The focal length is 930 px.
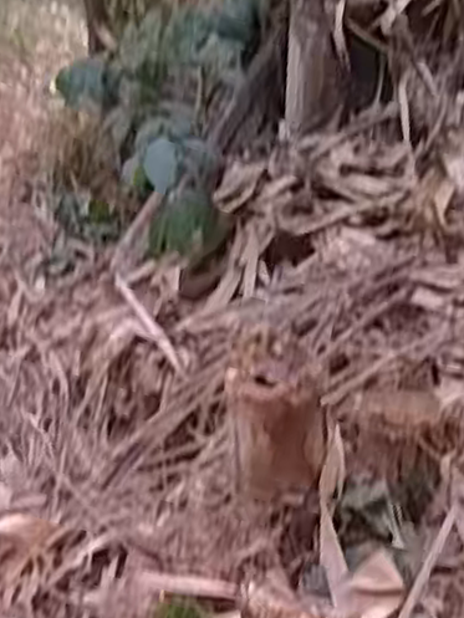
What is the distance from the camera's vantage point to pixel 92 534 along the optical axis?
1.36 meters

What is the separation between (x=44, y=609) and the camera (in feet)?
4.24

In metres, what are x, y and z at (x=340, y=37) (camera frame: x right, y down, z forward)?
(0.229, -0.563, 2.030)

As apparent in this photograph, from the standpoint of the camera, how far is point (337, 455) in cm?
120.1

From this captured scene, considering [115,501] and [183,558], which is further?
[115,501]

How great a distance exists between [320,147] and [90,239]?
1.00 metres

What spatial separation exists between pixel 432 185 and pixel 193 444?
649mm

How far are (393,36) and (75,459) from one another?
1.06m

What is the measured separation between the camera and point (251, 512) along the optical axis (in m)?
1.17

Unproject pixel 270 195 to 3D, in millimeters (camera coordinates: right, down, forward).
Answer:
(79, -225, 1923)

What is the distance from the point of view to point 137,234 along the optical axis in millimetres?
2237

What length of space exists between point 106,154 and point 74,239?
27.6cm

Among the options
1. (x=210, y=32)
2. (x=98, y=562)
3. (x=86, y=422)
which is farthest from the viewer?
(x=210, y=32)

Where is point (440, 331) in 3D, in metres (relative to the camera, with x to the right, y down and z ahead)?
(0.331, 0.036, 1.470)

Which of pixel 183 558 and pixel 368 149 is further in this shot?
pixel 368 149

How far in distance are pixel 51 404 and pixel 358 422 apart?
64.9cm

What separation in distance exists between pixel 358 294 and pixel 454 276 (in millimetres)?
211

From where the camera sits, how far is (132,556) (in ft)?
4.26

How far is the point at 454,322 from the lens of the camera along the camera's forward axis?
4.852 feet

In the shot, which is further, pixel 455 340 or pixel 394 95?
pixel 394 95

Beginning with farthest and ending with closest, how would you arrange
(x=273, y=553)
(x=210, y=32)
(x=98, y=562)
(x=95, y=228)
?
(x=95, y=228) → (x=210, y=32) → (x=98, y=562) → (x=273, y=553)

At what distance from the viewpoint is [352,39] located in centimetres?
202.0

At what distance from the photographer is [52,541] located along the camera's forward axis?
4.463ft
